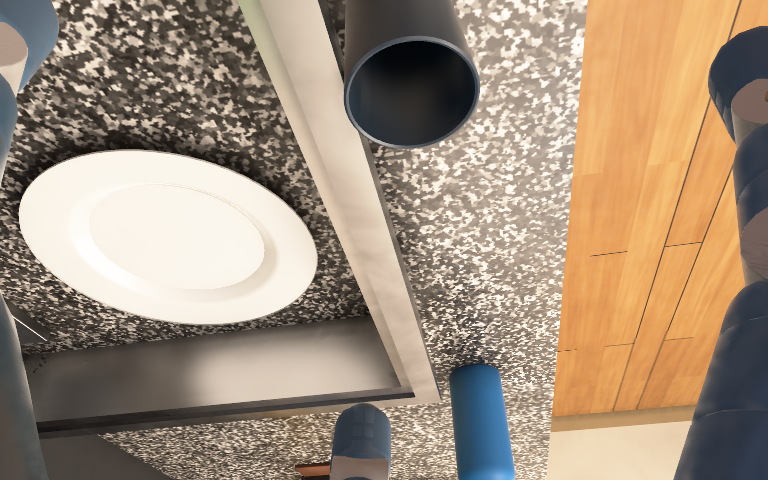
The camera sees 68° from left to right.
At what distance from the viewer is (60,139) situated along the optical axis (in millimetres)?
439

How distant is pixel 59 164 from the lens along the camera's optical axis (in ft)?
1.428

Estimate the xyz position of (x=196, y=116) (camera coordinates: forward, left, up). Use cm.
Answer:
(42.3, 14.0, 9.2)

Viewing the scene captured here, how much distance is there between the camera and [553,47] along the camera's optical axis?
38.2 centimetres

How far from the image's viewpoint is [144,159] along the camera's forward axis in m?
0.433

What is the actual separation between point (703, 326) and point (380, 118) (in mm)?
2663

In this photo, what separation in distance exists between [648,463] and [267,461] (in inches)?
107.82

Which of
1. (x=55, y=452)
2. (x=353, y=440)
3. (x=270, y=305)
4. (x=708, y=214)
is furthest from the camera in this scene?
(x=708, y=214)

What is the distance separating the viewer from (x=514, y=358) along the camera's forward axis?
745mm

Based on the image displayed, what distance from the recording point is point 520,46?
0.381m

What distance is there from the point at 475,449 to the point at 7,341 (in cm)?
68.5

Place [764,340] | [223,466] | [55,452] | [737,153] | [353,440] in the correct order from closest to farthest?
[764,340]
[737,153]
[353,440]
[55,452]
[223,466]

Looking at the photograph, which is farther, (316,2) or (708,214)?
(708,214)

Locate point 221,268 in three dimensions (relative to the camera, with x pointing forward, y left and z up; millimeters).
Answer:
(568, 163, -29)

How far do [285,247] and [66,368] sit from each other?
373 millimetres

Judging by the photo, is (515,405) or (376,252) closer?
(376,252)

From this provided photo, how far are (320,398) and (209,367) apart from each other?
0.140m

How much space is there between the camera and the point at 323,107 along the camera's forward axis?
299 millimetres

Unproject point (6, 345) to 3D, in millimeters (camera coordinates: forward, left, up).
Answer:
(60, 40, -11)

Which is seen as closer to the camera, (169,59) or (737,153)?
(737,153)

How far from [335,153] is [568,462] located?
330.5 cm

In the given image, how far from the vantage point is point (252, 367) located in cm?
64.3

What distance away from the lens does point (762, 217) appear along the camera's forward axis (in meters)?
0.073
